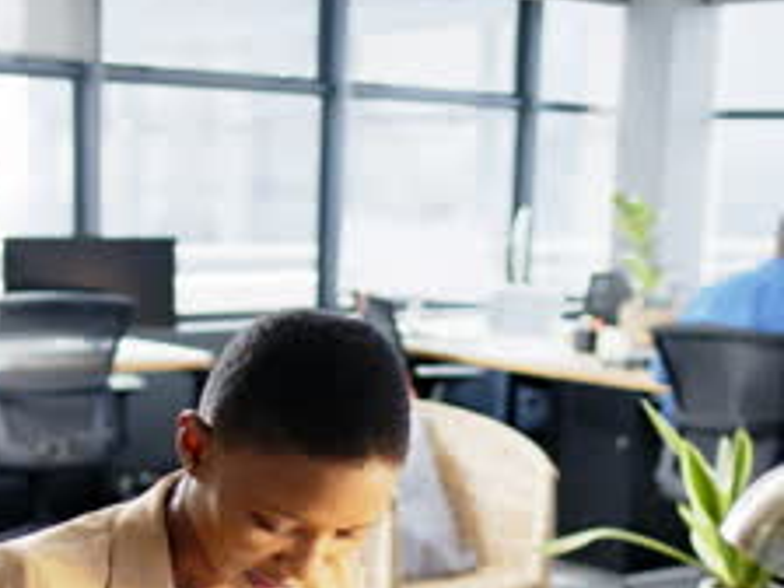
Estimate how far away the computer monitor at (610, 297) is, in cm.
639.1
